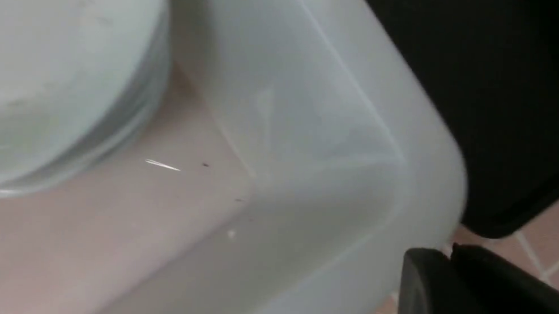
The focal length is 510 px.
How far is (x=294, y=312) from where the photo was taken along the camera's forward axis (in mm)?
149

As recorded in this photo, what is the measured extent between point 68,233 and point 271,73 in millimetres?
147

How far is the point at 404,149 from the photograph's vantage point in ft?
0.541

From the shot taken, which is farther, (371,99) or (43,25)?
(43,25)

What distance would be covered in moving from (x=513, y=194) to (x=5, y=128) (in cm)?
29.2

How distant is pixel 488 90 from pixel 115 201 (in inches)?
9.57

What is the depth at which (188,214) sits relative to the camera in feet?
0.946

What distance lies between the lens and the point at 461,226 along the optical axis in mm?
316

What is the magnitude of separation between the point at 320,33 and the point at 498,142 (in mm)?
210

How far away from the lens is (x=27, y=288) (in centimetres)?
26.4

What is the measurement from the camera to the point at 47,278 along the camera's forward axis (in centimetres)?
26.7

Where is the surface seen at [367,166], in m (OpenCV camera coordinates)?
(0.031, 0.003, 0.184)

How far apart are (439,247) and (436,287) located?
6.8cm

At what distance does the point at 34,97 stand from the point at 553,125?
313mm

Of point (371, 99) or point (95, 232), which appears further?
point (95, 232)

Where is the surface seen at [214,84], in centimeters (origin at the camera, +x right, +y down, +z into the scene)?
(-3.5, -3.9, 27.4)

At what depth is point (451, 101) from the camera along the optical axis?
333mm

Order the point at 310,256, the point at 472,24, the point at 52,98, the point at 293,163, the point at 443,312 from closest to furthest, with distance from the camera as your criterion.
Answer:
1. the point at 443,312
2. the point at 310,256
3. the point at 52,98
4. the point at 293,163
5. the point at 472,24

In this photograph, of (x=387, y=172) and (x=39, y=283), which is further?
(x=39, y=283)

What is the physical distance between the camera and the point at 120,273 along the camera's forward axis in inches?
10.87

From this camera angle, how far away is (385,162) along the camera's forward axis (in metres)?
0.171

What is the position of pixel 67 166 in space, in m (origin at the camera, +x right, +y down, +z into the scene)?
(-0.083, 0.004, 0.195)

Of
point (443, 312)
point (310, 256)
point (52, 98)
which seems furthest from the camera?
point (52, 98)
